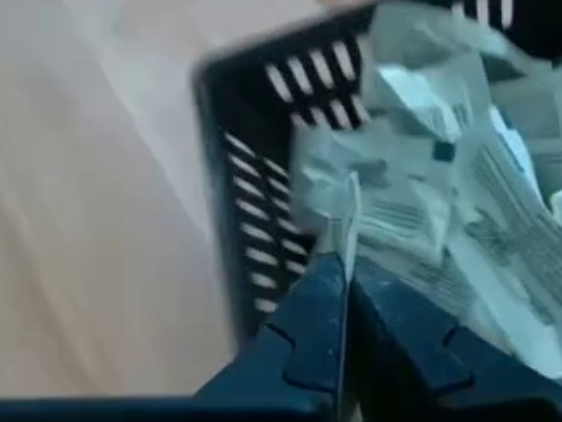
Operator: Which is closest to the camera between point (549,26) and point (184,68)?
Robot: Point (549,26)
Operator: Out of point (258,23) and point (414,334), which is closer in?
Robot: Point (414,334)
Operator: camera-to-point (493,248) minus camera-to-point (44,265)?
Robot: -3.4 inches
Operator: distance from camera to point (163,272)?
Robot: 8.1 inches
